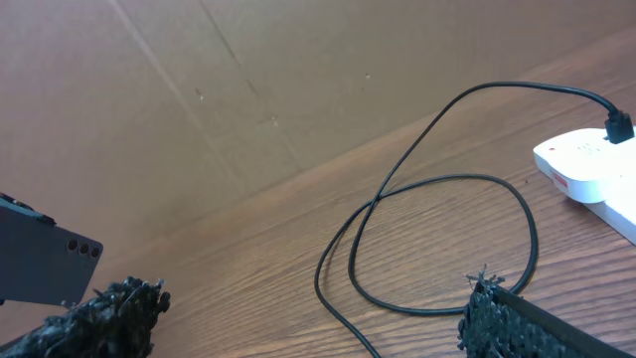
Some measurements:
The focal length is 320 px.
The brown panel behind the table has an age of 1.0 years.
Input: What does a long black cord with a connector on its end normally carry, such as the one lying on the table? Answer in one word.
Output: Electricity
Input: what is distance of the point at <440, 213> to the camera
Measure in mm.
Output: 367 millimeters
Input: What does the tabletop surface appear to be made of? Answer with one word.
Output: Wood
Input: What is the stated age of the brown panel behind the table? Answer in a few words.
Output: 1.0 years
Input: Between the cardboard wall at <248, 89> and the point at <250, 47>, what's the distance? Measure in mm.
Output: 76 millimeters
Input: What distance is the socket at <591, 174> from the camera at? Measure in mm.
Output: 244 millimeters
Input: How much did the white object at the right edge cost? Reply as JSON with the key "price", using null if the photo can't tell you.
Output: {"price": null}
